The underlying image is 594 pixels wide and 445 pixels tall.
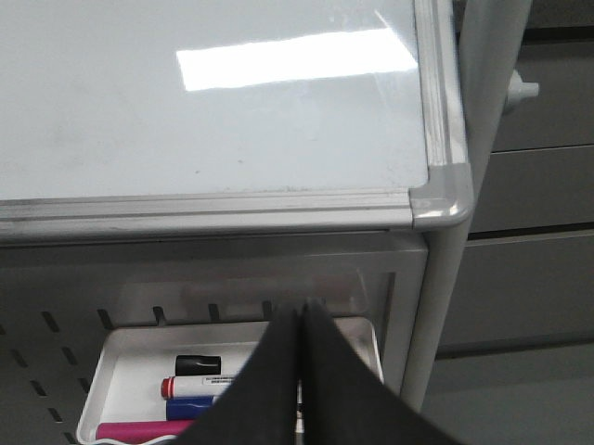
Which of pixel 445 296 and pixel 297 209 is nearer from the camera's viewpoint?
pixel 297 209

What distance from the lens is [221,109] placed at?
0.240 meters

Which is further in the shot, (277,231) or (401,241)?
(401,241)

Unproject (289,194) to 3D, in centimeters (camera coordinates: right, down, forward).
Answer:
(-0.6, -1.0, 23.0)

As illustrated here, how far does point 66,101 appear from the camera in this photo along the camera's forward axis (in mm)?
238

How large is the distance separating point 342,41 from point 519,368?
1082 millimetres

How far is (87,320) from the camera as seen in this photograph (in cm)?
33.9

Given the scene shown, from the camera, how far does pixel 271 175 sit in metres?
0.233

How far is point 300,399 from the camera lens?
0.101m

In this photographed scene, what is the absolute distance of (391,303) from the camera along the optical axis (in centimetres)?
33.1

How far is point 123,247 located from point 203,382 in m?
0.118

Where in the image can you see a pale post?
(464,205)

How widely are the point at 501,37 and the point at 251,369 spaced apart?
0.193 metres

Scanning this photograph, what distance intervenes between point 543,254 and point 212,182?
829 mm

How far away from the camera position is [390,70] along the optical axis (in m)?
0.243

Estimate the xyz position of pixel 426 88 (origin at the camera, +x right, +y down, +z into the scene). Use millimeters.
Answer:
(66, -65, 238)

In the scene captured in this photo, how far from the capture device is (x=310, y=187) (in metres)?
0.231

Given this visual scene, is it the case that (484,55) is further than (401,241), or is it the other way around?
(401,241)
